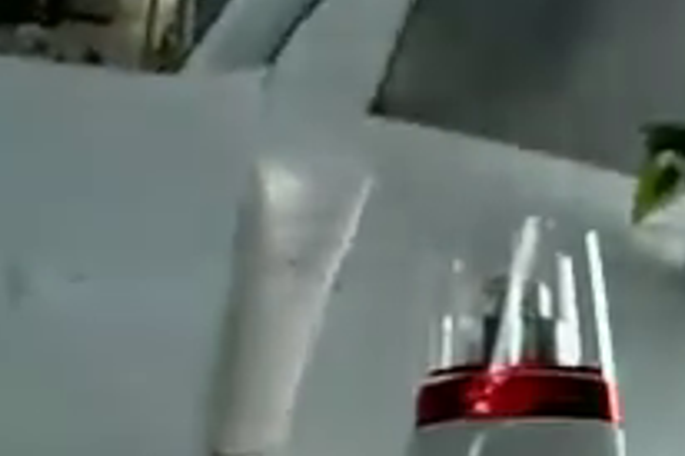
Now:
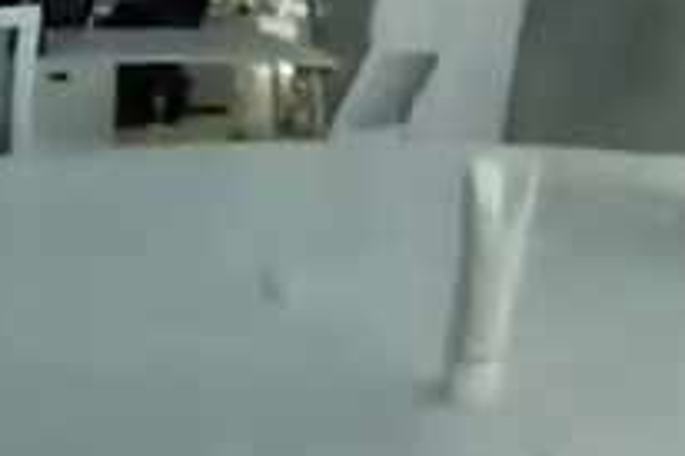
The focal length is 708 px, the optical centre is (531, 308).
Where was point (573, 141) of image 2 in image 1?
[445, 122]
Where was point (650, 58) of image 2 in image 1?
[546, 45]
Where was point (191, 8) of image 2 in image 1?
out of view
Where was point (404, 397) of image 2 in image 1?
out of view
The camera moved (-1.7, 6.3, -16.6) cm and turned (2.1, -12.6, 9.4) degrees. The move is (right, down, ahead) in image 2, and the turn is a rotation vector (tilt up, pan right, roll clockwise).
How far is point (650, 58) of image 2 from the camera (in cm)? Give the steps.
Same point in image 1: (546, 45)
Lens distortion: too large to triangulate
Depth by eye ≈ 320.8 cm
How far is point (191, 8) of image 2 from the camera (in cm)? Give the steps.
Same point in image 1: out of view, so can't triangulate
Depth by eye ≈ 342.7 cm
